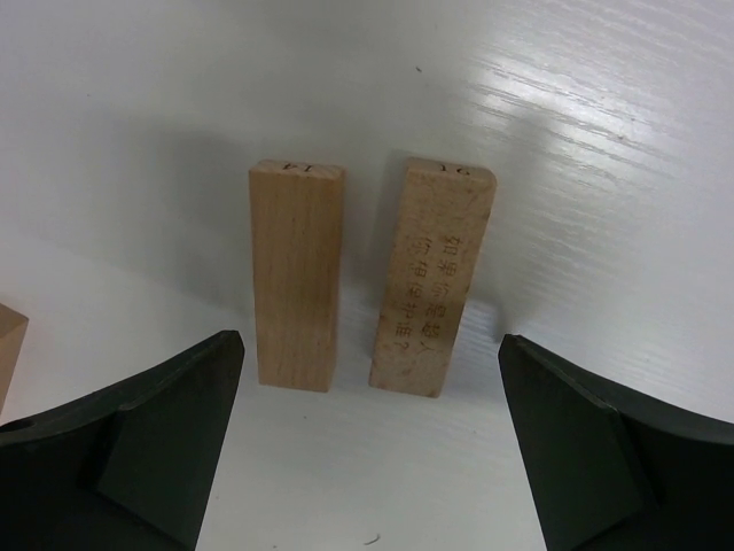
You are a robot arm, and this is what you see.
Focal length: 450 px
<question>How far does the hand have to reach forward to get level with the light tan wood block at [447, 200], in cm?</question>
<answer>Roughly 1.4 centimeters ahead of the tips.</answer>
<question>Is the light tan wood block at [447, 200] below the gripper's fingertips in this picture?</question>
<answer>No.</answer>
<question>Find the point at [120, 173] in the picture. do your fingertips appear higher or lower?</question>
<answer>In the picture, the fingertips appear lower than the point at [120, 173].</answer>
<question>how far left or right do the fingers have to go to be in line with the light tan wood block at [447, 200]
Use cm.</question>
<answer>Best guess: 2.2 centimeters to the right.</answer>
